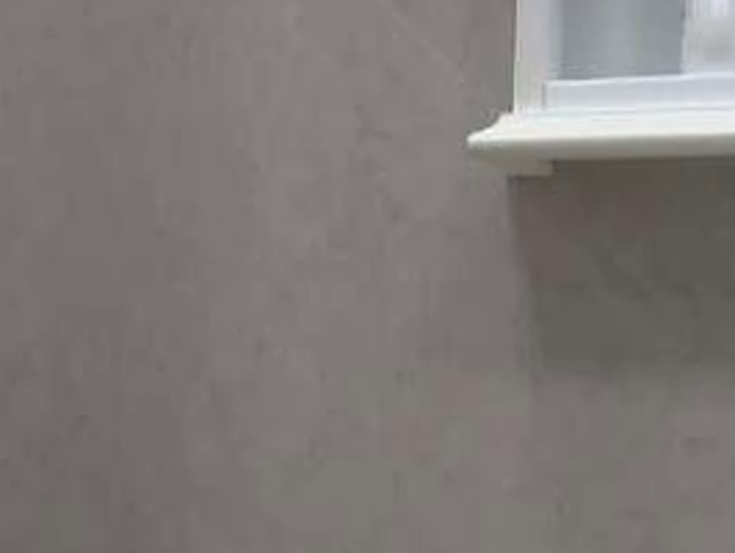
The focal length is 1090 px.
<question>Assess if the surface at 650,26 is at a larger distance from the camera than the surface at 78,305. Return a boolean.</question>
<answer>false</answer>
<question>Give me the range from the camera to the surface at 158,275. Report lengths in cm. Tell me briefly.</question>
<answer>The camera is 81.5 centimetres from the surface at 158,275.</answer>
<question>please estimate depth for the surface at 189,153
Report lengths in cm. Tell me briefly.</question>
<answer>It's roughly 80.8 centimetres from the lens.</answer>
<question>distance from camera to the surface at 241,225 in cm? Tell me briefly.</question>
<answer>I'd say 79.6 centimetres.</answer>
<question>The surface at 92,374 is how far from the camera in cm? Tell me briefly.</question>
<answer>Maybe 82.9 centimetres.</answer>
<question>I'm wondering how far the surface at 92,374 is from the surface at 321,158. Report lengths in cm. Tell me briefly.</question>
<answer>Roughly 24.4 centimetres in a straight line.</answer>
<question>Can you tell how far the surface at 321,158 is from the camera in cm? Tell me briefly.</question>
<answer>It's about 78.0 centimetres away.</answer>
